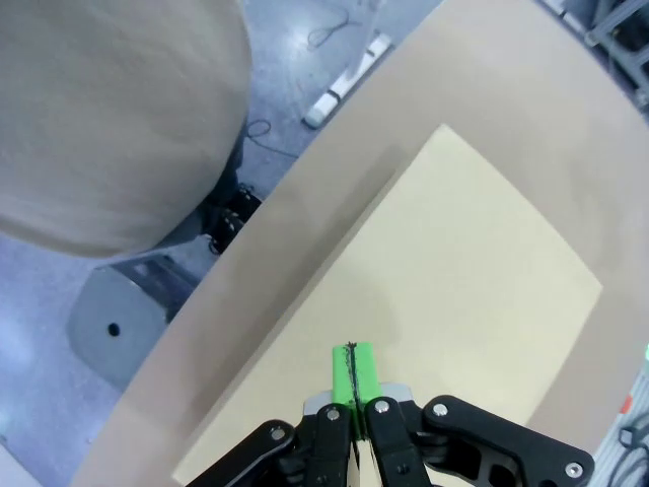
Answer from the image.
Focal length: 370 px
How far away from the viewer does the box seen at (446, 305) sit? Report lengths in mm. 250 millimetres
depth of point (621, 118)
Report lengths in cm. 43.4 centimetres
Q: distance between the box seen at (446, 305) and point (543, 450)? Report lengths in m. 0.184 metres
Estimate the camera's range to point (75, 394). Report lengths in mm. 1159 millimetres
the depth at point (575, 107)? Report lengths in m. 0.419 metres
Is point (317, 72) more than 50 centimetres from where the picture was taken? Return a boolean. True
